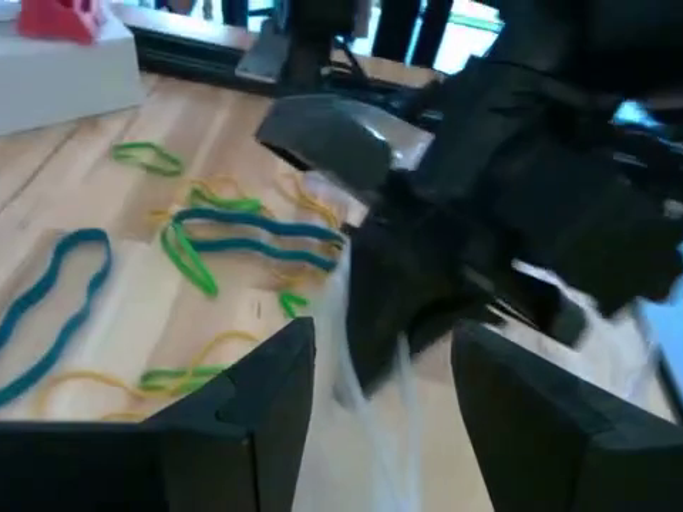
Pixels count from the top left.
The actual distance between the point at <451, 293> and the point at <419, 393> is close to 17.7 cm.
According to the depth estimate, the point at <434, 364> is 36.6 cm from the camera.
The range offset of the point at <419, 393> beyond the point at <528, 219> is 18.1 cm.
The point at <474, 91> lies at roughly 18.9 cm from the camera.
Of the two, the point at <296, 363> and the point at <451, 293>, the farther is the point at <451, 293>.
